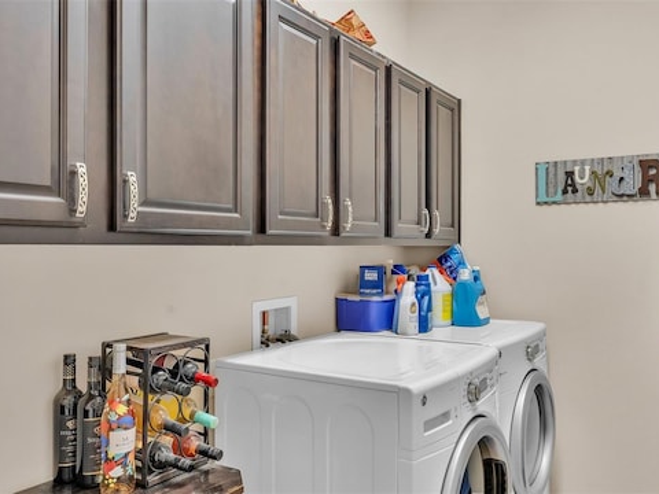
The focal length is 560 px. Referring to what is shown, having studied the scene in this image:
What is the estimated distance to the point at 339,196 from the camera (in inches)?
74.6

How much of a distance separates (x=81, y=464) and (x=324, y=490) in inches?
24.2

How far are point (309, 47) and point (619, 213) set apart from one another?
1671 millimetres

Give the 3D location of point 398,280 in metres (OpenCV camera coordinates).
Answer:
(0.30, 0.15, 2.42)

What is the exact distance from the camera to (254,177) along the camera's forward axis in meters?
1.55

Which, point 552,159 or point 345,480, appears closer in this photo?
point 345,480

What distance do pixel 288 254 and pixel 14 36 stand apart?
1343mm

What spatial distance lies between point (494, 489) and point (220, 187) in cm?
128

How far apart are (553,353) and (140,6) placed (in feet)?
7.69

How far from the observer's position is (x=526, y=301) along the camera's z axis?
9.06 ft

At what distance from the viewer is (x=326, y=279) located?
7.96ft

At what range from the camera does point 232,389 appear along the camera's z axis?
1.74 m

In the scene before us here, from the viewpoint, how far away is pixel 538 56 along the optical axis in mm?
2728

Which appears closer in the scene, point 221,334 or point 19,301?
point 19,301

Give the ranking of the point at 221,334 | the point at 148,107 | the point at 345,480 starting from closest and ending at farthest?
the point at 148,107 < the point at 345,480 < the point at 221,334

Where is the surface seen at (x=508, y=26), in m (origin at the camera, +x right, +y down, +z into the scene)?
(0.92, -1.13, 2.81)

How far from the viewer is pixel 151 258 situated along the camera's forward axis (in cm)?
165

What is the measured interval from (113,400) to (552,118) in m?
2.33

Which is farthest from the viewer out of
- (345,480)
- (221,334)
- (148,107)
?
(221,334)

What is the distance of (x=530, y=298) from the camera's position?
2.75 metres

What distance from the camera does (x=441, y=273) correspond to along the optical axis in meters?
2.64

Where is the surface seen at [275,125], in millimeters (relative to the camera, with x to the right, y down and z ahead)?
(-152, -344, 1602)
